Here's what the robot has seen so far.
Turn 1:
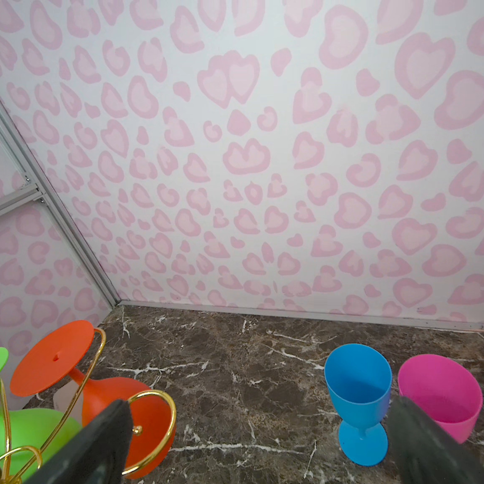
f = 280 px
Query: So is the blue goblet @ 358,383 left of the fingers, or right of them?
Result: right
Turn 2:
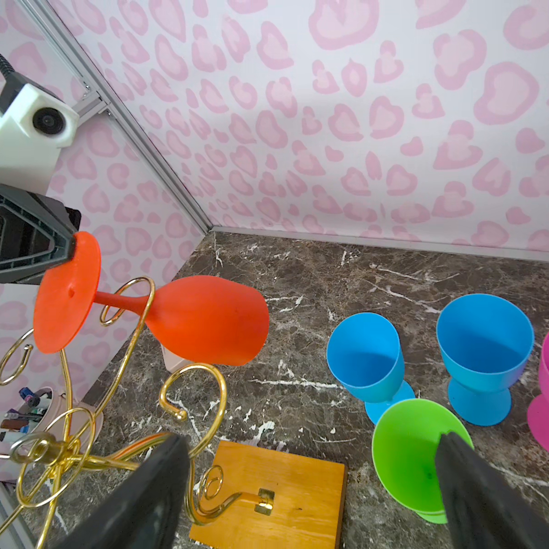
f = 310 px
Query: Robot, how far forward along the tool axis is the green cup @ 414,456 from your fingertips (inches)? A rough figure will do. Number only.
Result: 5
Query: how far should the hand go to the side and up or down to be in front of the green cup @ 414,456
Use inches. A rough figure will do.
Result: right 4, down 7
